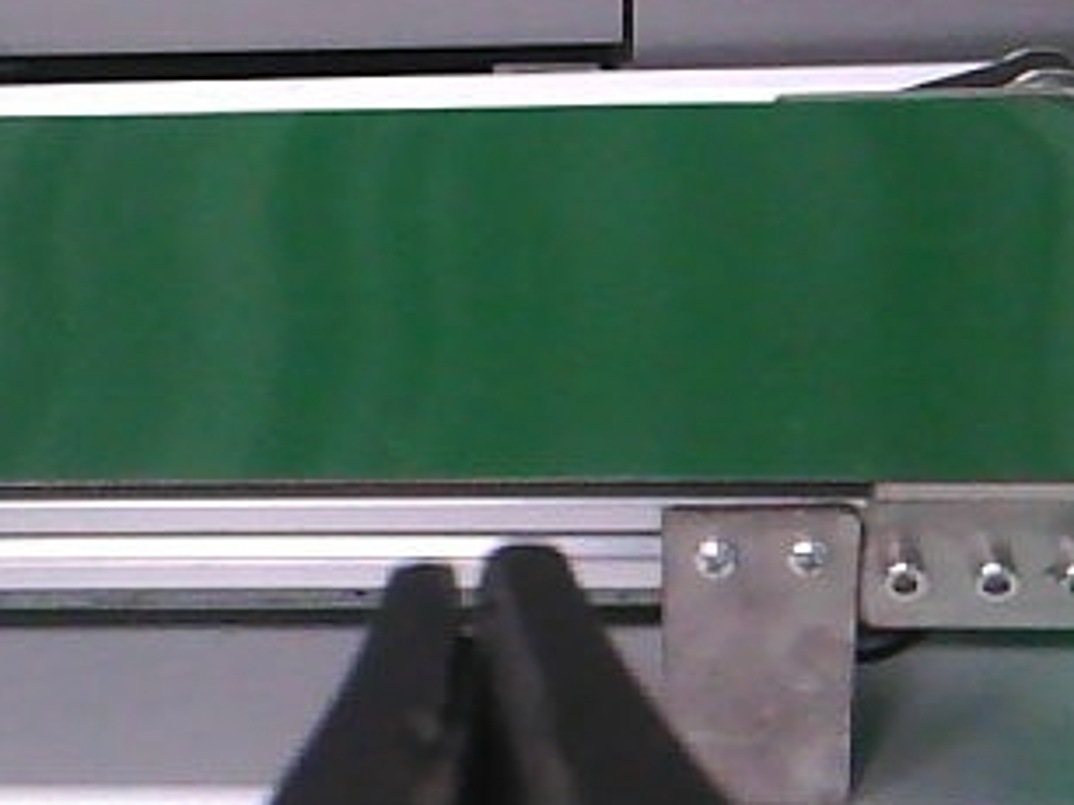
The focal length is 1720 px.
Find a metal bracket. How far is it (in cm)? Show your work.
Location: (757, 579)
Opposite edges: (666, 654), (855, 654)
Apparent span = 855 - 666 = 189 px
True span ≈ 3.3 cm
Distance from the camera = focal length × true span / apparent span = 1720 × 3.3 / 189 = 30.0 cm
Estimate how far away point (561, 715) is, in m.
0.090
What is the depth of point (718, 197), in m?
0.381
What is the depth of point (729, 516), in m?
0.292
